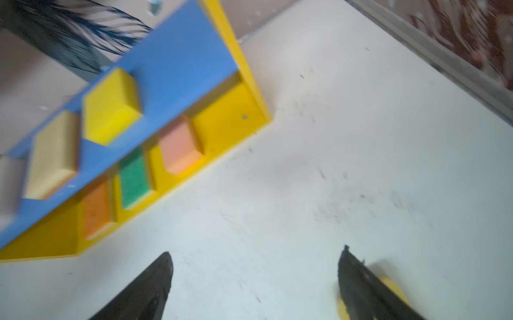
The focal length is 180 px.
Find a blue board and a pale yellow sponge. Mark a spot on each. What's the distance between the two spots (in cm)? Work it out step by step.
Blue board: pixel (180, 61), depth ≈ 25.6 cm
Pale yellow sponge: pixel (52, 168), depth ≈ 24.3 cm
Difference in the image plane ≈ 22.0 cm
Depth difference = 25.6 - 24.3 = 1.3 cm
Distance = √(difference in the image plane² + depth difference²) = √(22.0² + 1.3²) = 22.0 cm
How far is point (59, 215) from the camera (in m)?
0.40
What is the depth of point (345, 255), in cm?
9.0
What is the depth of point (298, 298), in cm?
23.6
